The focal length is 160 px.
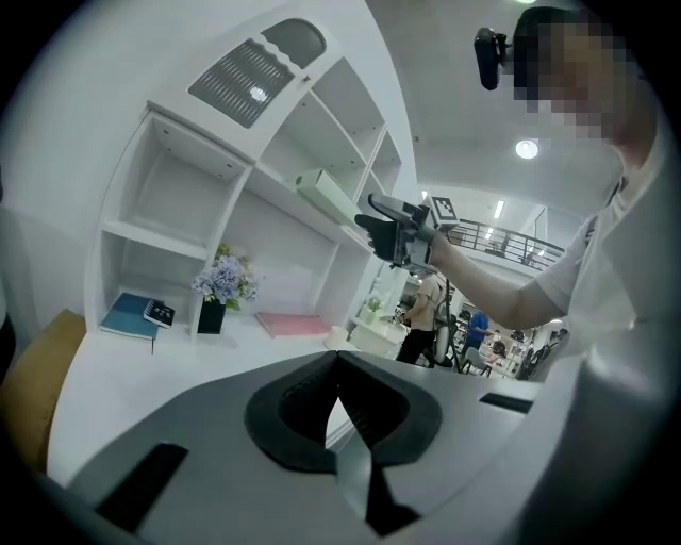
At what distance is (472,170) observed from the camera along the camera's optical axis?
10.133 feet

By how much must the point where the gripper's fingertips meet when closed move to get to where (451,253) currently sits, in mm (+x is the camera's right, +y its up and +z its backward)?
(214, 91, -169)

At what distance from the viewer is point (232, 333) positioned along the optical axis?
47.4 centimetres

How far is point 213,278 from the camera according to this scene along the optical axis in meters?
0.302

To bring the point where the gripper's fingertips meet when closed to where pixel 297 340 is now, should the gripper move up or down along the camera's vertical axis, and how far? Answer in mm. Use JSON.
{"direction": "down", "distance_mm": 230}

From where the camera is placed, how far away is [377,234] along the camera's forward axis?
32.5 centimetres

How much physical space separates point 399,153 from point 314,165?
529mm

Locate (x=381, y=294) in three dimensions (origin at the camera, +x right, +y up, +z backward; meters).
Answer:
(0.434, -0.220, -1.619)

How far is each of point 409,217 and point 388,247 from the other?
8.3cm

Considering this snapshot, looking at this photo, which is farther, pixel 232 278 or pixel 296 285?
pixel 296 285

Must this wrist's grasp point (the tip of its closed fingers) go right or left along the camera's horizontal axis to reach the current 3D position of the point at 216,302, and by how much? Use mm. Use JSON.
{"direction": "left", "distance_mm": 360}

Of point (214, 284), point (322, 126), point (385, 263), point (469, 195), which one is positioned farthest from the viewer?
point (469, 195)

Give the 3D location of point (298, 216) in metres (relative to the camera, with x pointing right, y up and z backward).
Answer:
(-0.181, 0.251, -0.679)

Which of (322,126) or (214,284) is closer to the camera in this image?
(214,284)

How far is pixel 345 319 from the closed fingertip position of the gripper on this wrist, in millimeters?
803

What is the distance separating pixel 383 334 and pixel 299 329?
807 mm

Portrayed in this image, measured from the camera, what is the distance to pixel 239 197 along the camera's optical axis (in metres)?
0.511

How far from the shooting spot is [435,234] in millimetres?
263

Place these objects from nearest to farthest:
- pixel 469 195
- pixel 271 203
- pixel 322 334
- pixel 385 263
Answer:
pixel 271 203, pixel 322 334, pixel 385 263, pixel 469 195

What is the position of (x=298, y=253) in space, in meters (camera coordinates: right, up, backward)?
(-0.206, 0.097, -0.793)

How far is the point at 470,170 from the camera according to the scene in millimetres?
3120

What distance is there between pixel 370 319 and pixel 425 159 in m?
4.729

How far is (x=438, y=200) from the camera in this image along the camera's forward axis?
0.864 feet

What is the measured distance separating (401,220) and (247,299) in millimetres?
366

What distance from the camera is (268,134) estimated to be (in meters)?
0.305

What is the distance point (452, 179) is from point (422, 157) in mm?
1034
